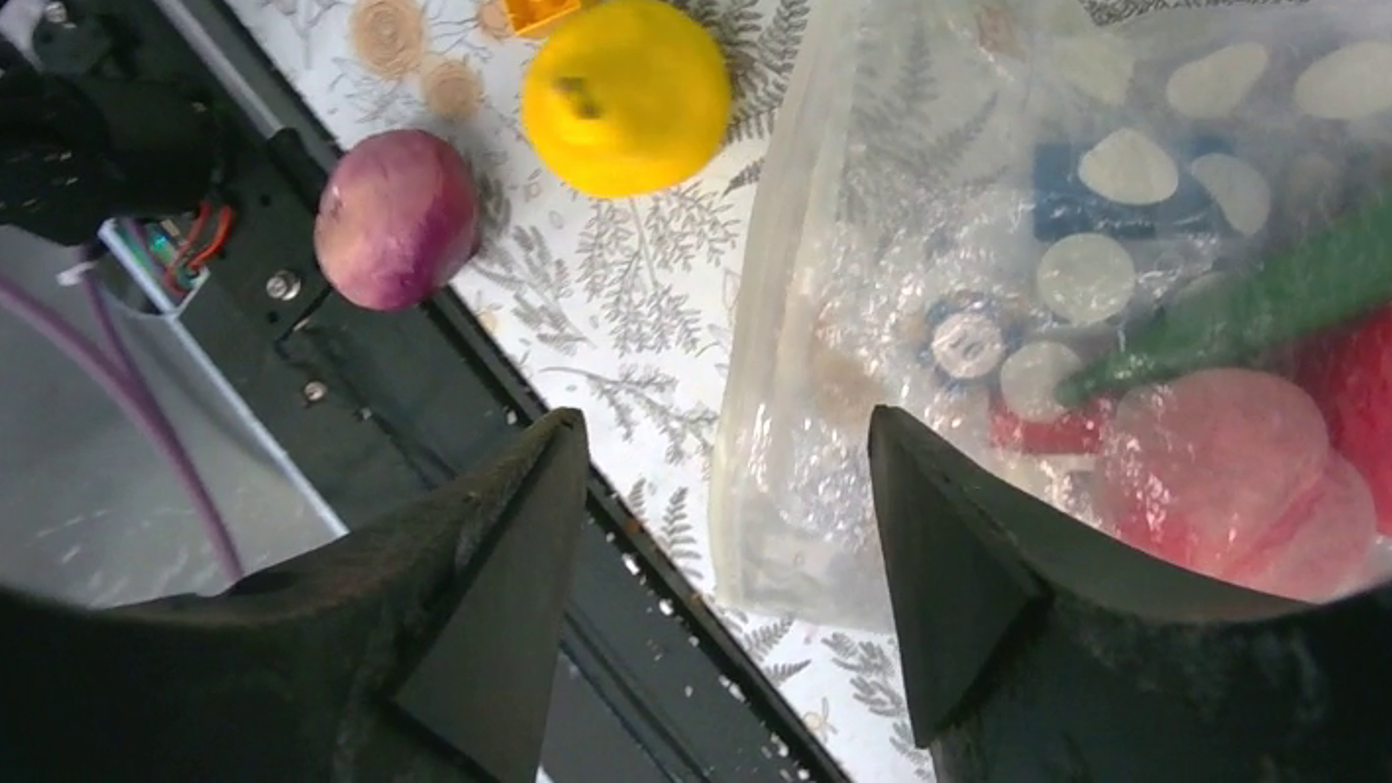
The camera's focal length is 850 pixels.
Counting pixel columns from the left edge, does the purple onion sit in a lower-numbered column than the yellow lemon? Yes
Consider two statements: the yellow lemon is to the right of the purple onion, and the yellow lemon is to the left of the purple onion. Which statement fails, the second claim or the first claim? The second claim
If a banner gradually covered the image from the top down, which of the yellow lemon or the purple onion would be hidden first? The yellow lemon
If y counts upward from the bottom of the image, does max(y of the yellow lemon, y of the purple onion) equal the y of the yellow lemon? Yes
